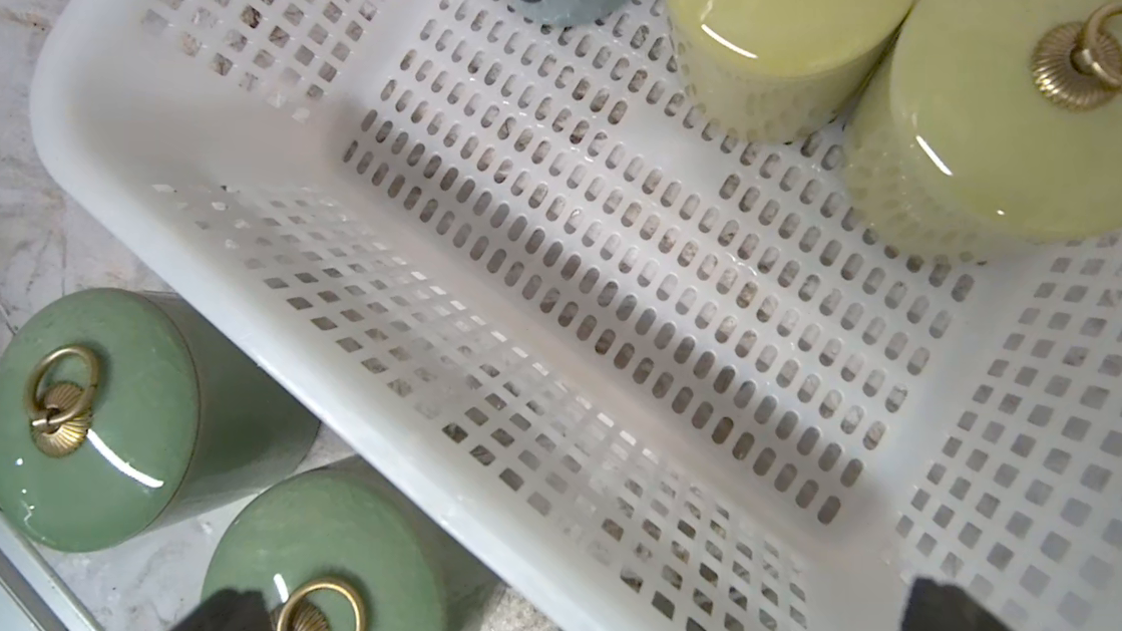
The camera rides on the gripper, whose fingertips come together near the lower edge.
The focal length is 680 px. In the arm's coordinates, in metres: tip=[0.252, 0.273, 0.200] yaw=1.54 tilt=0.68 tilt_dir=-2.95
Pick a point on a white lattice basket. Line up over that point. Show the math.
White lattice basket: at (721, 418)
Spot straight below the gripper: (668, 478)
Offset right in the image ≈ 0.019 m
Offset up in the image ≈ 0.018 m
Image right, in the arm's axes = (cos(yaw), sin(yaw)) = (cos(1.54), sin(1.54)) = (0.031, 1.000)
Image up, in the arm's axes = (-sin(yaw), cos(yaw)) = (-1.000, 0.031)
Move = offset right × image right + offset up × image up = 0.019 × (0.031, 1.000) + 0.018 × (-1.000, 0.031) = (-0.017, 0.020) m
Target = tip + move = (0.252, 0.273) + (-0.017, 0.020) = (0.235, 0.293) m
Length of the move = √((-0.017)² + 0.020²) = 0.026 m
Lined up to begin with (within 0.02 m)? 0.026 ≥ 0.02, so no
